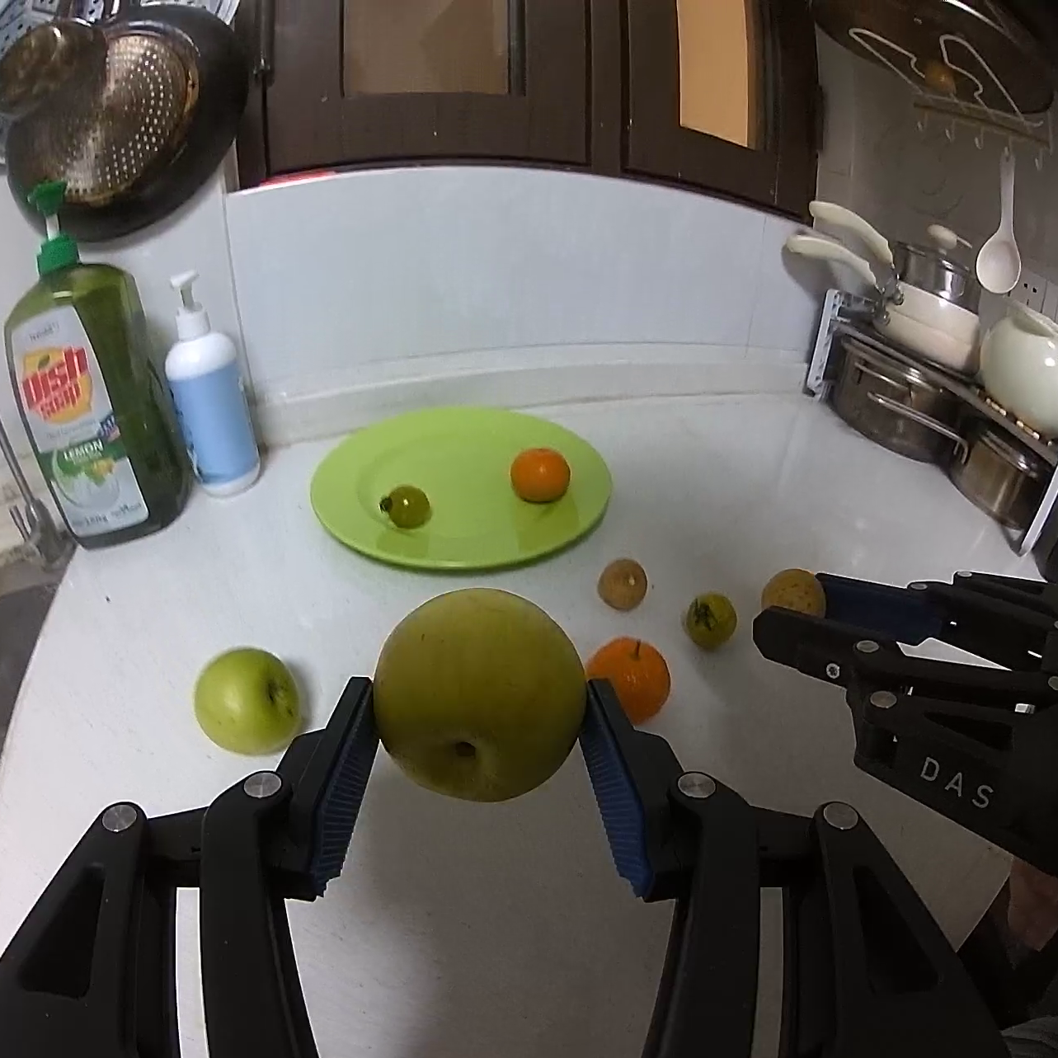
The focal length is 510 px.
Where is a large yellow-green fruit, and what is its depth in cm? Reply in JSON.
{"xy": [478, 695], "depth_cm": 9.5}
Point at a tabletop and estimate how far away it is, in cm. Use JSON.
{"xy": [452, 949], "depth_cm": 15.0}
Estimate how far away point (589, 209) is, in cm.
40.3
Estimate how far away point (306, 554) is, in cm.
32.9
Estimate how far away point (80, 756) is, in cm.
19.8
